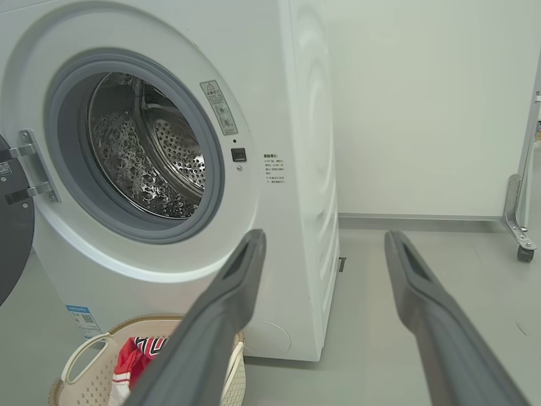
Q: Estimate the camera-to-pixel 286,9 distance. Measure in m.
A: Its depth is about 0.356m.
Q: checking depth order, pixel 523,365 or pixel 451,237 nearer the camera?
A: The closer one is pixel 523,365.
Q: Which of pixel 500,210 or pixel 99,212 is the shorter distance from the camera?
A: Closer: pixel 99,212
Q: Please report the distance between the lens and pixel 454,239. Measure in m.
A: The camera is 0.933m from pixel 454,239.
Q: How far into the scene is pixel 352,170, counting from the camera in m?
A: Looks like 0.996m.
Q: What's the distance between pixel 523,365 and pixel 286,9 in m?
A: Somewhere around 0.723m.
